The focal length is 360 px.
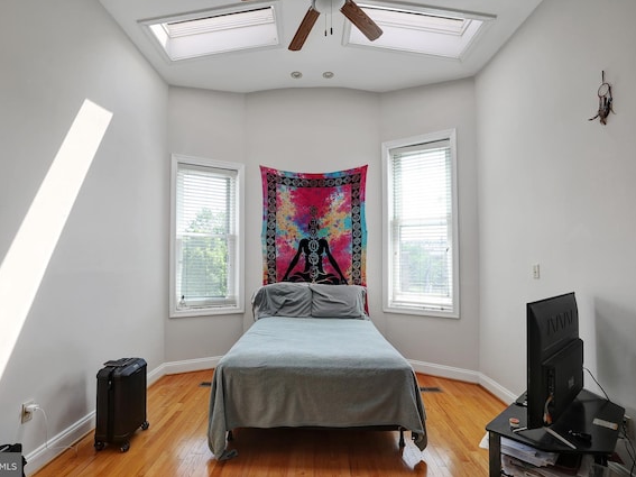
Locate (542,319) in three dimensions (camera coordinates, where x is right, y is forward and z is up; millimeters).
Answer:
(983, 1616, -355)

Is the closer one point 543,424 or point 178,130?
point 543,424

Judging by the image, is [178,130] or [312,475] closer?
[312,475]

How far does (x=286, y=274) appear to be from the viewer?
411 cm

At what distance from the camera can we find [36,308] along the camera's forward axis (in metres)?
2.04

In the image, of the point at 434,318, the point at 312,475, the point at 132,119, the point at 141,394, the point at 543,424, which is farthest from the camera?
the point at 434,318

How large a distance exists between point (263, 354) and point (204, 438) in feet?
2.51

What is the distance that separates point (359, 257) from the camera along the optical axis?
4.11 m

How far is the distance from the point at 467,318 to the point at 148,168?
3.52m

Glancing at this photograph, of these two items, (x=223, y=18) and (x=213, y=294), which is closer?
(x=223, y=18)

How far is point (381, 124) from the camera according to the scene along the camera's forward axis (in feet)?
13.8

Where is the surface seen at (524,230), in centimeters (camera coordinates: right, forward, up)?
(165, 294, 6)

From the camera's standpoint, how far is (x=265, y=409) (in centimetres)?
221

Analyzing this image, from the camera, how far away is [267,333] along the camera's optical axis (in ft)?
9.38

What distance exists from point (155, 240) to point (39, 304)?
5.05 ft

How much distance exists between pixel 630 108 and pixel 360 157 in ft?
8.31

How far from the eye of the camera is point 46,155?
7.02ft

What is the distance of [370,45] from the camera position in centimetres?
328

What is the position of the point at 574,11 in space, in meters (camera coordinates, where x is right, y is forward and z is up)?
(1.65, 2.38, 1.46)

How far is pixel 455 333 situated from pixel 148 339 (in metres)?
3.07

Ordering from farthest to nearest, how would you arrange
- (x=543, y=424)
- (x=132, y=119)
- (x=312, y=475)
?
(x=132, y=119) → (x=312, y=475) → (x=543, y=424)

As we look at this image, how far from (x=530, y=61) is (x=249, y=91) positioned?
279cm

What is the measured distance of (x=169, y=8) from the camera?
274 cm
